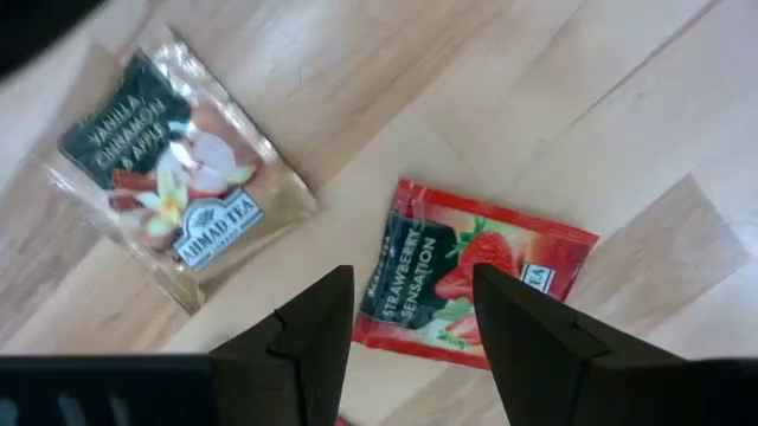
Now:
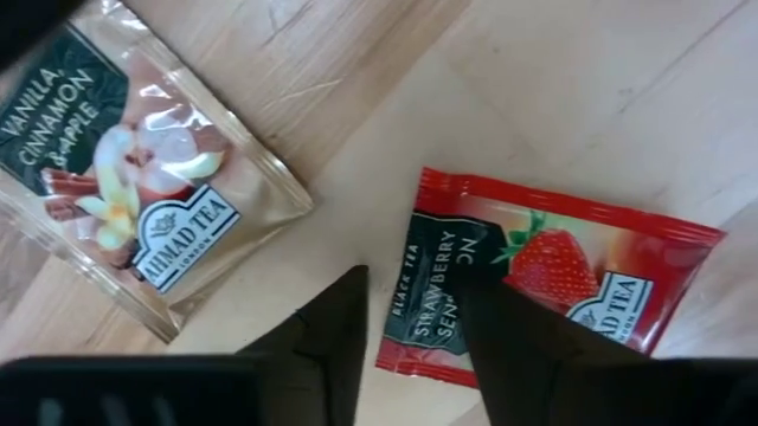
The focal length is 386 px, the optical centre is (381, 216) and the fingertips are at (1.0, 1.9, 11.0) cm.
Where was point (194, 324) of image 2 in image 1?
[215, 300]
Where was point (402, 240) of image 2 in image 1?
[380, 235]
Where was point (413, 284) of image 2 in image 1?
[385, 270]
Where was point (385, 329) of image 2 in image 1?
[361, 306]
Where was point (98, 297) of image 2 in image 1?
[135, 276]
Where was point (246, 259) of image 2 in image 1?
[265, 248]
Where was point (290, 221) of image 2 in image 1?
[301, 220]
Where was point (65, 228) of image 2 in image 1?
[122, 217]
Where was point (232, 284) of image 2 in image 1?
[251, 267]
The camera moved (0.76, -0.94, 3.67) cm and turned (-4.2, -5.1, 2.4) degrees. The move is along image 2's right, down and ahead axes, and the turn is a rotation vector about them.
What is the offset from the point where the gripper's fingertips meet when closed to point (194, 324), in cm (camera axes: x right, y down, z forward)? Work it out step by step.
Match in image 1: (215, 300)
Lens distortion: small
With the camera's turn undone = (215, 300) rotated by (4.2, 5.1, -2.4) degrees = (259, 274)
Shift in x = 259 - 194 = 65 px
Pixels from centre = 259 - 381 = -122 px
Depth = (focal length · move right - pixels from centre · move ahead) / shift = (386 · 0.76 - (-122) · 3.67) / 65 = (293.36 - (-447.74)) / 65 = 741.1 / 65 = 11.4 cm
Right of the camera = (x - centre x) · depth / focal length = (194 - 381) · 11.4 / 386 = -5.5 cm
Down from the camera = (y - centre y) · depth / focal length = (324 - 216) · 11.4 / 386 = 3.2 cm
Offset = (right, down, depth) - fingertips = (-5.5, 3.2, 11.4) - (1.0, 1.9, 11.0) = (-6.5, 1.3, 0.4) cm
Between the fingers? no
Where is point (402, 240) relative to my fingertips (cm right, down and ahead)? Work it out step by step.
Match in image 1: (380, 235)
Lens distortion: small
With the camera's turn undone = (380, 235) rotated by (4.2, 5.1, -2.4) degrees = (415, 206)
Shift in y = 206 - 240 = -34 px
Pixels from centre = 206 - 216 = -10 px
Depth = (focal length · move down - pixels from centre · move ahead) / shift = (386 · (-0.94) - (-10) · 3.67) / (-34) = (-362.84 - (-36.7)) / (-34) = -326.14 / (-34) = 9.6 cm
Right of the camera = (x - centre x) · depth / focal length = (402 - 381) · 9.6 / 386 = 0.5 cm
Down from the camera = (y - centre y) · depth / focal length = (240 - 216) · 9.6 / 386 = 0.6 cm
Offset = (right, down, depth) - fingertips = (0.5, 0.6, 9.6) - (1.0, 1.9, 11.0) = (-0.5, -1.3, -1.4) cm
Between the fingers? maybe
